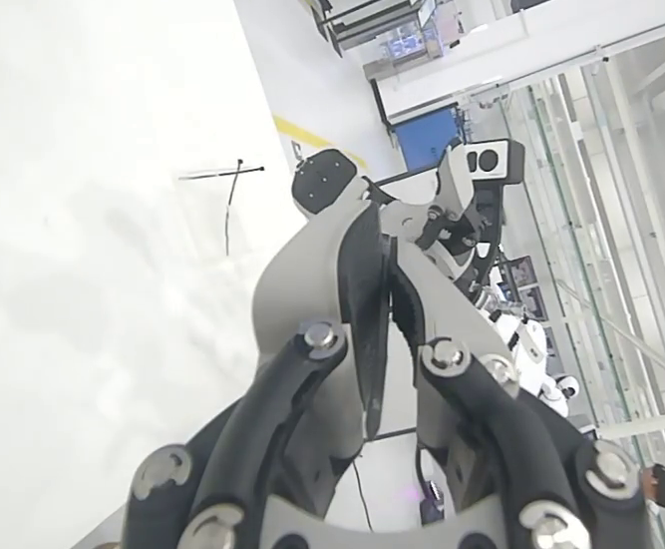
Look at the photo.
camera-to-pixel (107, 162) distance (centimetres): 36
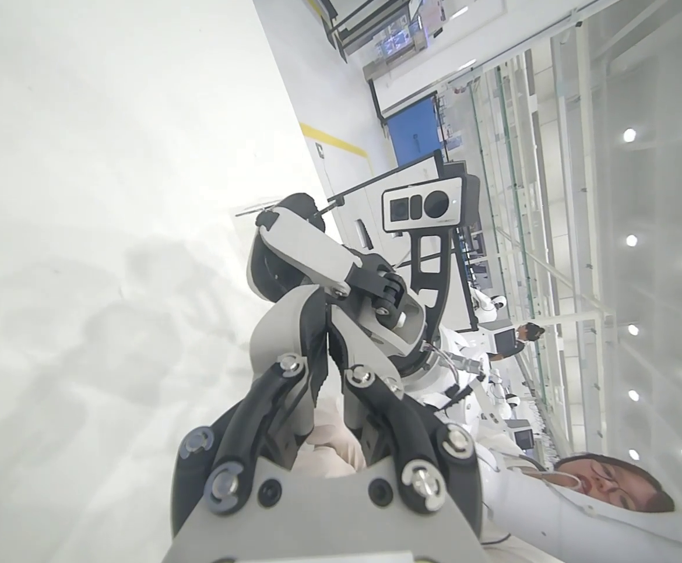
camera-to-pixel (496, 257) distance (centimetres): 457
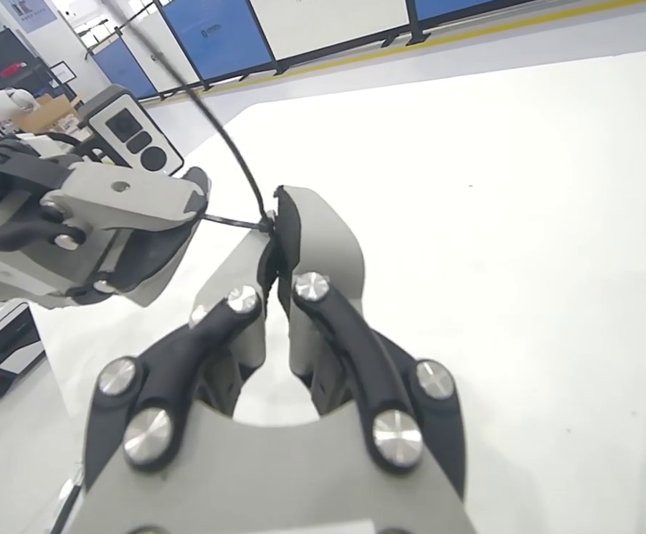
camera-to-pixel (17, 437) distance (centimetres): 122
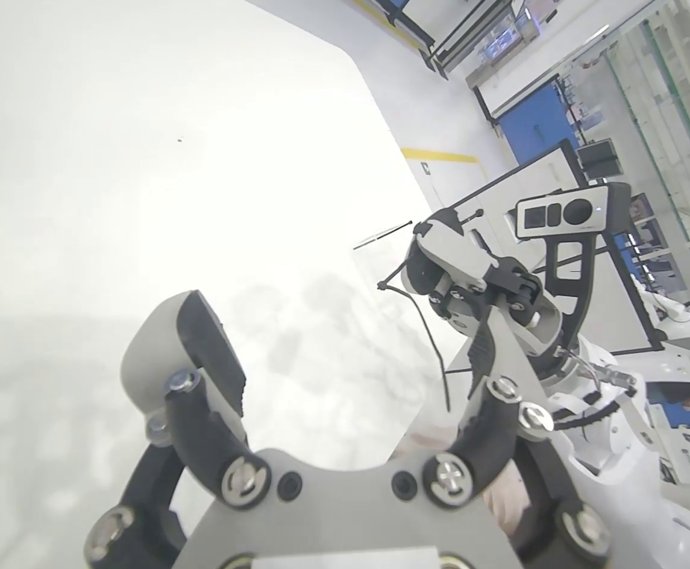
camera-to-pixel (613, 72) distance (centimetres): 299
